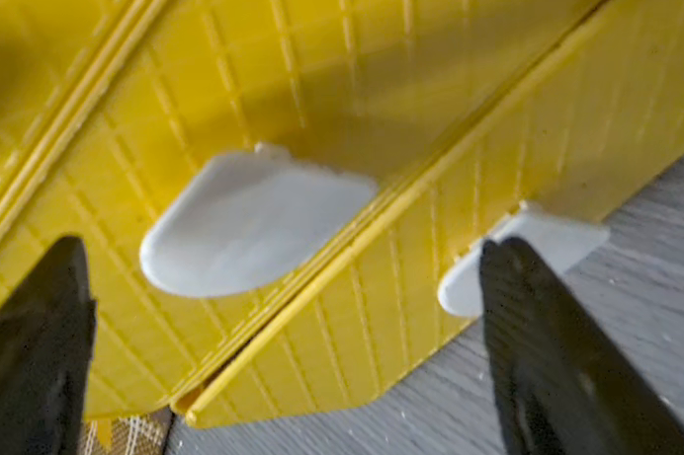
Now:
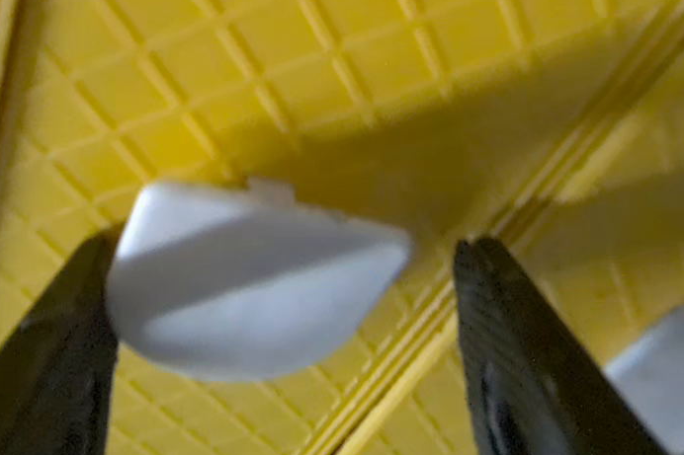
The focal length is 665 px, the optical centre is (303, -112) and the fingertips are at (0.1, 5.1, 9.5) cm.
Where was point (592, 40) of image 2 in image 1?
[506, 48]
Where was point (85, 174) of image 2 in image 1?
[137, 145]
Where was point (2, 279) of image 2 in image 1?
[28, 234]
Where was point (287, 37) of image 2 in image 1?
[325, 44]
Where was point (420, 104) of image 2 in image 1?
[390, 91]
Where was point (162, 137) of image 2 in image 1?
[208, 116]
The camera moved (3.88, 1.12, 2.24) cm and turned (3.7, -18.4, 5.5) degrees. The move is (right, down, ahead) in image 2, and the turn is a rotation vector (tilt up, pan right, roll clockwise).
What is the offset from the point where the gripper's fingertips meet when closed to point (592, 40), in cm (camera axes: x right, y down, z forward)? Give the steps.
In image 1: (506, 48)
Lens distortion: small
Corrected for the turn = (506, 48) rotated by (-3.7, 18.4, -5.5) degrees = (803, 92)
Disparity in x = 803 - 592 = 211 px
Pixels from centre = 803 - 303 = 500 px
Depth = (focal length × move right - pixels from centre × move ahead) / disparity = (665 × 3.88 - 500 × 2.24) / 211 = (2580.2 - 1120) / 211 = 1460.2 / 211 = 6.9 cm
Right of the camera = (x - centre x) × depth / focal length = (592 - 303) × 6.9 / 665 = 3.0 cm
Down from the camera = (y - centre y) × depth / focal length = (40 - (-112)) × 6.9 / 665 = 1.6 cm
From the fingertips = (right, down, depth) - fingertips = (3.0, 1.6, 6.9) - (0.1, 5.1, 9.5) = (2.9, -3.5, -2.6) cm
Between the fingers? no
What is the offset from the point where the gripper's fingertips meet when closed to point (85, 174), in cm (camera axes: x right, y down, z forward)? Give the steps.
In image 1: (137, 145)
Lens distortion: small
Corrected for the turn = (137, 145) rotated by (-3.7, 18.4, -5.5) degrees = (380, 194)
Disparity in x = 380 - 85 = 295 px
Pixels from centre = 380 - 303 = 77 px
Depth = (focal length × move right - pixels from centre × move ahead) / disparity = (665 × 3.88 - 77 × 2.24) / 295 = (2580.2 - 172.48) / 295 = 2407.72 / 295 = 8.2 cm
Right of the camera ≈ -2.7 cm
Down from the camera ≈ 3.3 cm
From the fingertips = (right, down, depth) - fingertips = (-2.7, 3.3, 8.2) - (0.1, 5.1, 9.5) = (-2.8, -1.8, -1.3) cm
Between the fingers? no
